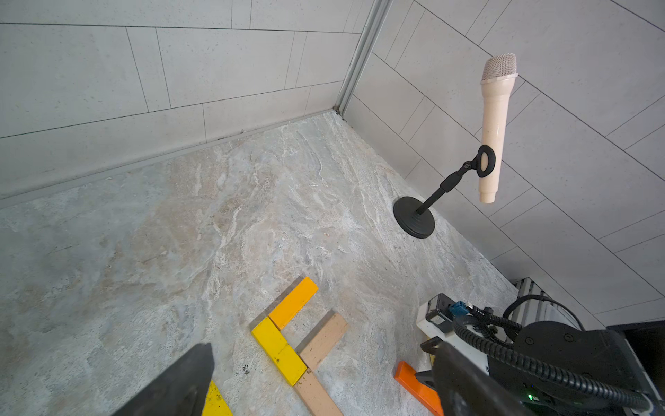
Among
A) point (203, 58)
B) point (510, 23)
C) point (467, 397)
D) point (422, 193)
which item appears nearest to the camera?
point (467, 397)

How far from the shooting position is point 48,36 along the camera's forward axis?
0.27m

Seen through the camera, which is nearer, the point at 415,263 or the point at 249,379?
the point at 249,379

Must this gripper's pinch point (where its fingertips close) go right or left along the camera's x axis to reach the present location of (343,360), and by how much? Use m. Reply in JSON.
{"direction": "right", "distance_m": 0.032}

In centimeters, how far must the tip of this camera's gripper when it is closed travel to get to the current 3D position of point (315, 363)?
28.7

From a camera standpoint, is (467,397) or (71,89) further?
(71,89)

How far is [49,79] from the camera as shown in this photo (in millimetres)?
293

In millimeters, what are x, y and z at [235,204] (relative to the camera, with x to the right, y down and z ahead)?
(-167, -24, 442)

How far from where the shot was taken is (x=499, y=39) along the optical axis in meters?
0.48

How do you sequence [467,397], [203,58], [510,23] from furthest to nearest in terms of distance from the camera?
[510,23], [203,58], [467,397]

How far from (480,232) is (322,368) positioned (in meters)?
0.57

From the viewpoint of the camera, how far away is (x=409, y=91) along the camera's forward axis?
0.64 m

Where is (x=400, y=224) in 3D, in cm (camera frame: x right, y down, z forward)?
(18.8, 1.5, 56.5)

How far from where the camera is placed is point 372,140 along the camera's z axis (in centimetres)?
76.8

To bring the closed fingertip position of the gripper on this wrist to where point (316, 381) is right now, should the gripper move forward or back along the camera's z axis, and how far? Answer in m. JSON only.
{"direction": "forward", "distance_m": 0.232}

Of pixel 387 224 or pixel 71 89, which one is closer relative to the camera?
pixel 71 89

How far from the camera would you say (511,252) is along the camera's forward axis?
24.51 inches

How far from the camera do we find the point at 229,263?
38.2 cm

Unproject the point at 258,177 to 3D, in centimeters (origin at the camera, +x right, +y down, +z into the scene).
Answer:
(-13.8, -8.0, 49.6)

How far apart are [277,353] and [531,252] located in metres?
0.66

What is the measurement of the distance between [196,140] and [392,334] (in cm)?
53.5

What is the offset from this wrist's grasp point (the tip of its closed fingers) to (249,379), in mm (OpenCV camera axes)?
(-98, 150, 214)

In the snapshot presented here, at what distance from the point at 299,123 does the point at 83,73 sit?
42.3 centimetres

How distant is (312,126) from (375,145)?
0.761ft

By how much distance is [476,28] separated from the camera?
0.49 meters

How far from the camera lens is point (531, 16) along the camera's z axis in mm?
435

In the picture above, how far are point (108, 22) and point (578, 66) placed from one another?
0.75m
